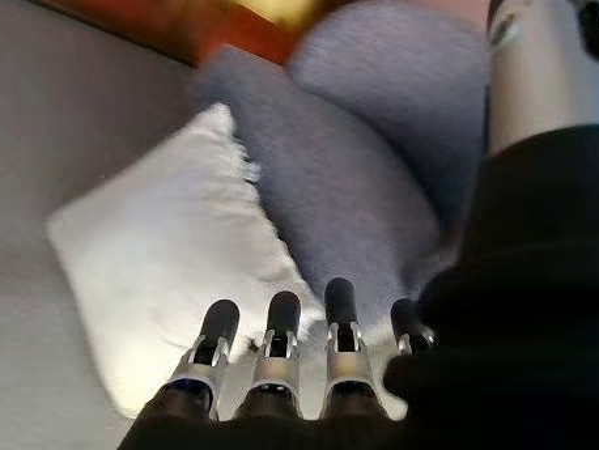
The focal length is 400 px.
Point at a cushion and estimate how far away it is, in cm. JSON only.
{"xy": [177, 258], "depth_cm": 56.4}
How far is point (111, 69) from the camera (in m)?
1.075
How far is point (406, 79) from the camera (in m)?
1.007
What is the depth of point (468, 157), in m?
1.024
